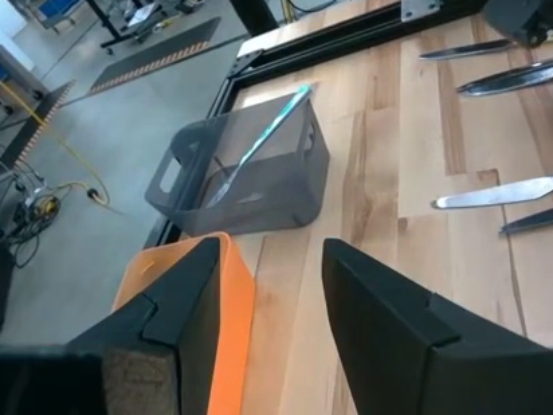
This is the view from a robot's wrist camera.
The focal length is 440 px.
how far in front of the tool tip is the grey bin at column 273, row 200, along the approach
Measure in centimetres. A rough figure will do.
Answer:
32
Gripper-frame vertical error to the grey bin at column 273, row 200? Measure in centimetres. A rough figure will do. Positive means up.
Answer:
-12
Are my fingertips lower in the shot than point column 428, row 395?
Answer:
no
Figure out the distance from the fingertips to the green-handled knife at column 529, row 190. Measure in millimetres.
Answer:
347
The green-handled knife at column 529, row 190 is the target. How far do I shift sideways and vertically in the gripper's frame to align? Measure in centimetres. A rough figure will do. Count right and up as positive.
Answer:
[24, -8]
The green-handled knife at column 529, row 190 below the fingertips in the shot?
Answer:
no
